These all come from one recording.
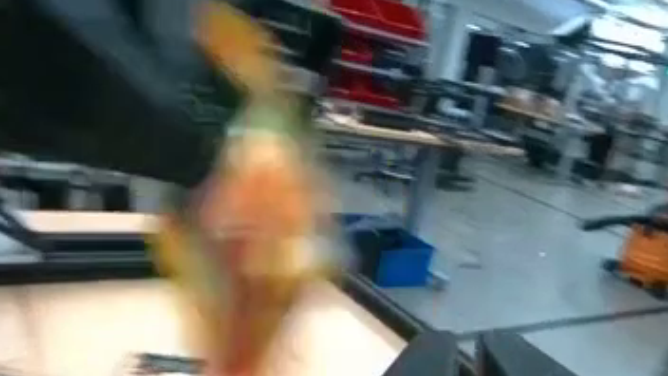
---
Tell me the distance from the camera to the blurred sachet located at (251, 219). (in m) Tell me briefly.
About 0.134 metres.
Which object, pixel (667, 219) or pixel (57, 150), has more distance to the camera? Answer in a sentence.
It would be pixel (667, 219).
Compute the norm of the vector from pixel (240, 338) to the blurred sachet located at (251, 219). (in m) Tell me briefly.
About 0.028 metres, straight-line.
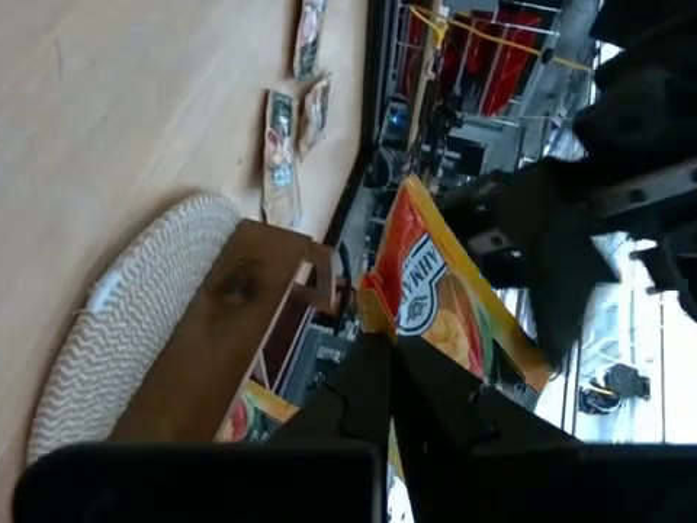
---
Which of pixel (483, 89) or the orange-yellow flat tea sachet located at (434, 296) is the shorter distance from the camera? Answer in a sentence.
It's the orange-yellow flat tea sachet located at (434, 296).
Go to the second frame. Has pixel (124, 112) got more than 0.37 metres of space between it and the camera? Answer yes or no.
No
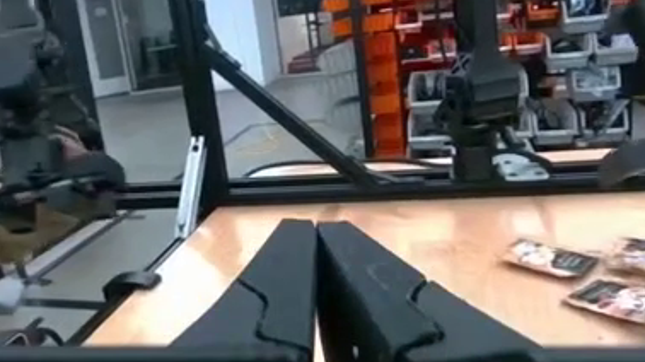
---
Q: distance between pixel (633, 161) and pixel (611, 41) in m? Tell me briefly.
About 1.873 metres.
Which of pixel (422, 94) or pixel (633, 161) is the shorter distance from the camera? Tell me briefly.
Closer: pixel (633, 161)
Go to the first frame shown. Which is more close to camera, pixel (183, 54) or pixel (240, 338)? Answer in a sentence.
That's pixel (240, 338).
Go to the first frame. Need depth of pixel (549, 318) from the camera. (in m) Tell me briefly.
2.894 metres from the camera.
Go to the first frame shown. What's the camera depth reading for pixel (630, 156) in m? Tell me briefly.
Roughly 5.056 metres from the viewpoint.
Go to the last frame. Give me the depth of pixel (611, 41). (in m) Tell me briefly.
Around 2.032 metres.
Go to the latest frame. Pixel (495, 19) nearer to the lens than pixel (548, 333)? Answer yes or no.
No
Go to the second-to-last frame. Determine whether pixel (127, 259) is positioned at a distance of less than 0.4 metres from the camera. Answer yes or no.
Yes
